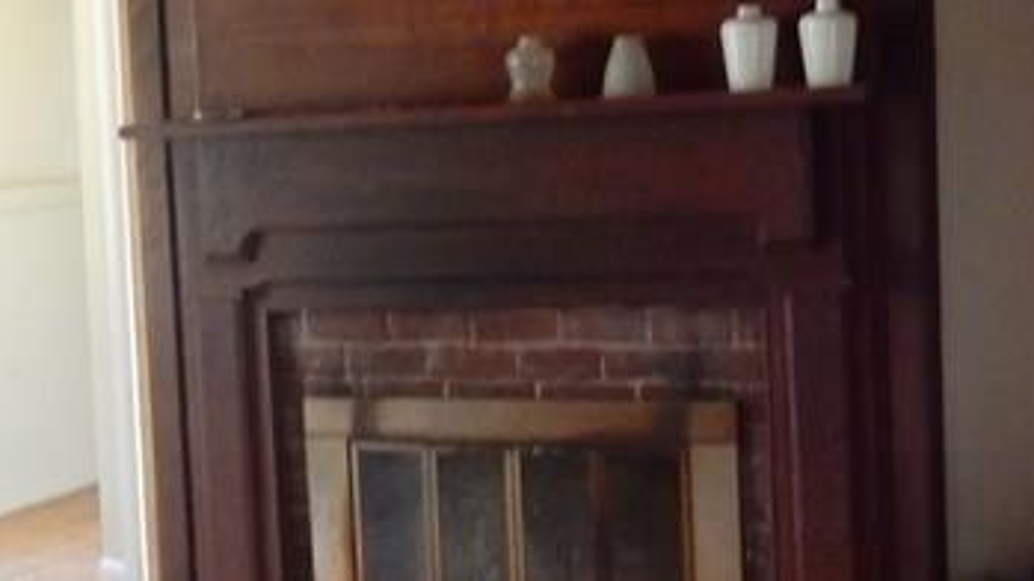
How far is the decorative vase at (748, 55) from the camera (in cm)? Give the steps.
Edges: (748, 3), (748, 95)
Physical size ≈ 17.7 cm
Size in the image = 95 − 3 = 92 px
Focal length ≈ 2190 px
Distance = focal length × physical size ÷ size in the image = 2190 × 17.7 ÷ 92 = 421.3 cm
